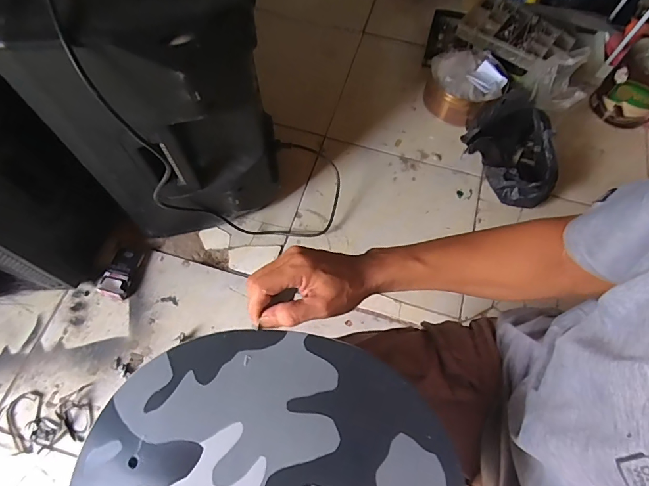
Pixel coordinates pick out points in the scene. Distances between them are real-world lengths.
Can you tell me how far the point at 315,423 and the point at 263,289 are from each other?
125 mm

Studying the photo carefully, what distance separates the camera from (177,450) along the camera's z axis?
0.335m

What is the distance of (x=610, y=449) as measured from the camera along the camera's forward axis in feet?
0.768

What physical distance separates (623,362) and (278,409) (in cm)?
25.2

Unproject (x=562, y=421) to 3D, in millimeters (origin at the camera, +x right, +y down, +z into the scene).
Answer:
(176, 132, 293)

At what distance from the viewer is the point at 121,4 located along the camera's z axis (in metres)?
0.460

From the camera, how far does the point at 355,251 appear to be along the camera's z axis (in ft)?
2.844

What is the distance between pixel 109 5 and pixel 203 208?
1.263 feet

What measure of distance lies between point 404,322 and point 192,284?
1.468 ft

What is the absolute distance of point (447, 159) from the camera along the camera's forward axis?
97.0cm

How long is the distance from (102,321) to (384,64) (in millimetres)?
943

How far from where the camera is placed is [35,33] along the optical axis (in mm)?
426

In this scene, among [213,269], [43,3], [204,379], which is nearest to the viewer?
[204,379]

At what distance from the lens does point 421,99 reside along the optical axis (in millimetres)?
1037

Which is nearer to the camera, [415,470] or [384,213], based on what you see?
[415,470]

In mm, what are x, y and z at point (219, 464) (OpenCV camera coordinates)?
(-86, 182, 325)

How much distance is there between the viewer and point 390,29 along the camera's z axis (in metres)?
1.139

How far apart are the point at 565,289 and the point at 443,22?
0.972 m

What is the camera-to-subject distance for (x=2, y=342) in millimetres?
768

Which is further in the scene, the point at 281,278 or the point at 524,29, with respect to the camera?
the point at 524,29

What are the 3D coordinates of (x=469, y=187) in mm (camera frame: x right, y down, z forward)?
(343, -132, 942)

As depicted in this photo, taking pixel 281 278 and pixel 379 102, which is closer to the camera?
pixel 281 278

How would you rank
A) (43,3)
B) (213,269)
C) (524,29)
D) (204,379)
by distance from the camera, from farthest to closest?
(524,29) > (213,269) > (43,3) > (204,379)
